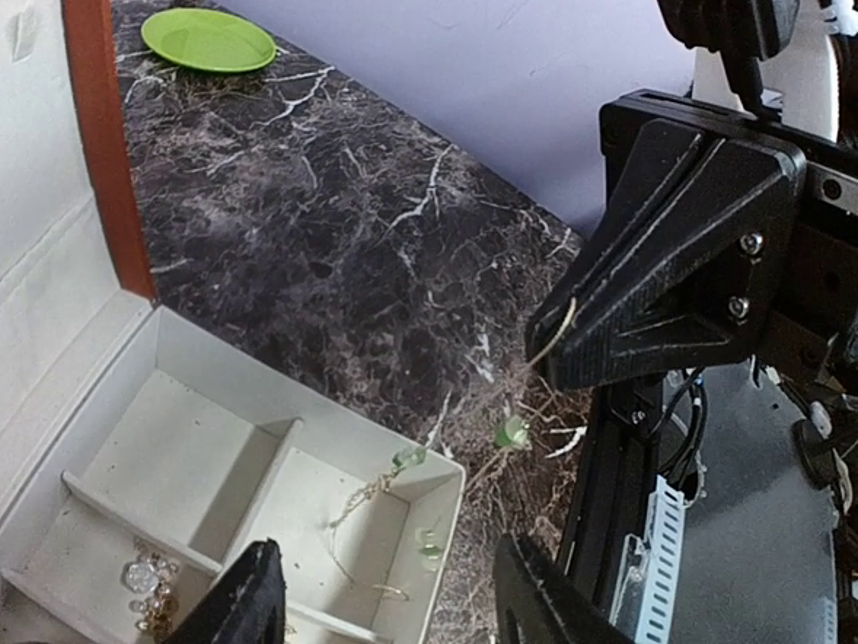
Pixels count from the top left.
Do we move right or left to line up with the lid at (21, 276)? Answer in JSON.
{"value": "left"}

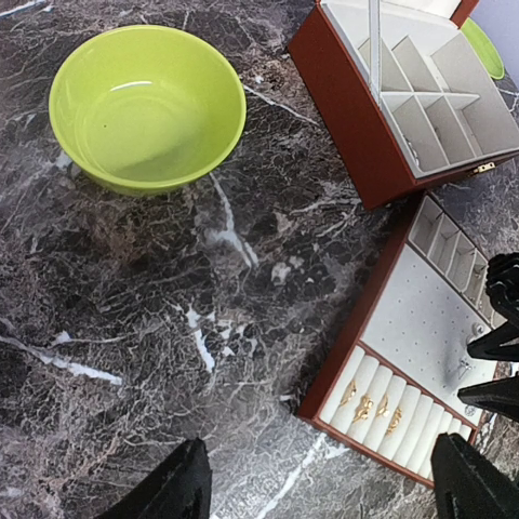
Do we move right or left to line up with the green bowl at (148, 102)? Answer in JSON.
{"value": "left"}

